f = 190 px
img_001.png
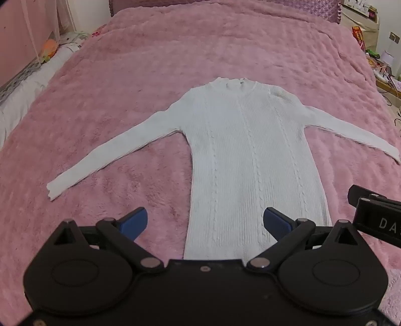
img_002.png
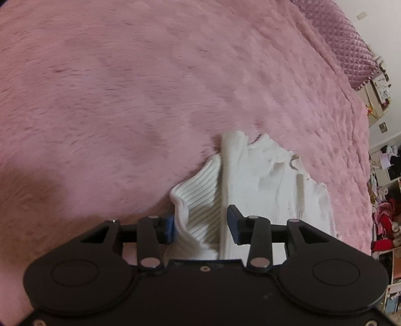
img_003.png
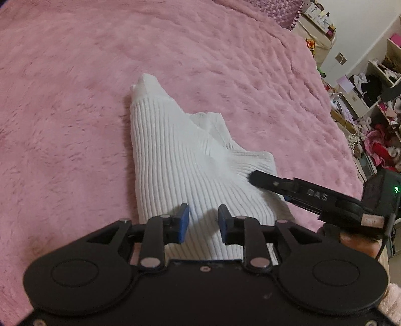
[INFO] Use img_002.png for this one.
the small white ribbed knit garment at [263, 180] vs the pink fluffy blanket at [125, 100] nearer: the pink fluffy blanket
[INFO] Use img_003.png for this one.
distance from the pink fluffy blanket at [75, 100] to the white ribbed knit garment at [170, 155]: 0.190 m
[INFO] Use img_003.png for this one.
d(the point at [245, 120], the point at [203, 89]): 0.114 m
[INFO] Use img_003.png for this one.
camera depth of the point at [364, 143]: 1.371 m
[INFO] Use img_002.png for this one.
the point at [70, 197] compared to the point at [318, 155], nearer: the point at [70, 197]
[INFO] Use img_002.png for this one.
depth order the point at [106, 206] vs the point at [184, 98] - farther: the point at [184, 98]
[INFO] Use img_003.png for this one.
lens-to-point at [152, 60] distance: 0.365 m
